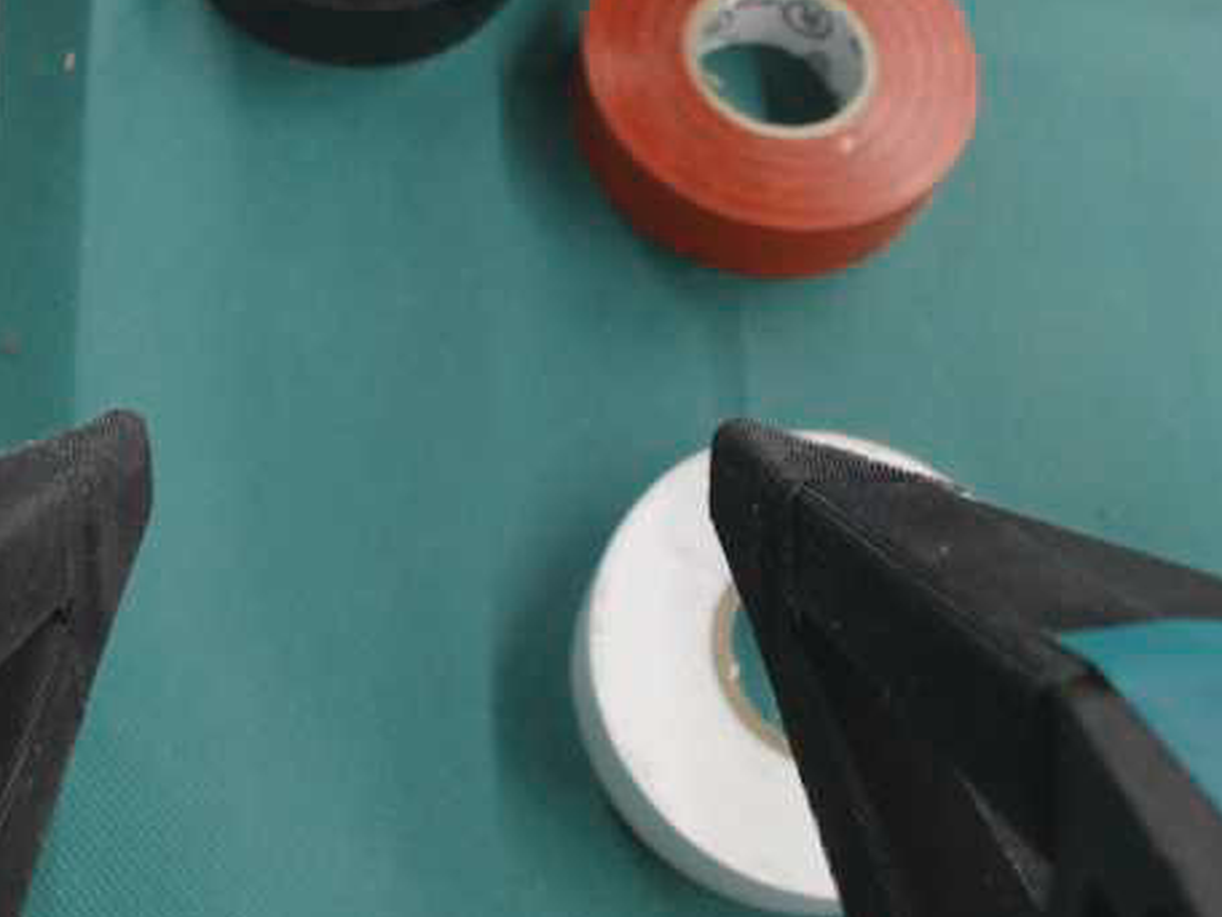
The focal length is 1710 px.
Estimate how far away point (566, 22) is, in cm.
34.3
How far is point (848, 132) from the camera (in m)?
0.311
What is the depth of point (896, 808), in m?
0.128
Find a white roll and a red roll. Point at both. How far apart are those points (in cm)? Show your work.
White roll: at (695, 770), depth ≈ 26.0 cm
Red roll: at (754, 197), depth ≈ 30.4 cm
Difference in the image plane ≈ 9.4 cm
Depth difference = 30.4 − 26.0 = 4.4 cm
Distance = √(difference in the image plane² + depth difference²) = √(9.4² + 4.4²) = 10.4 cm
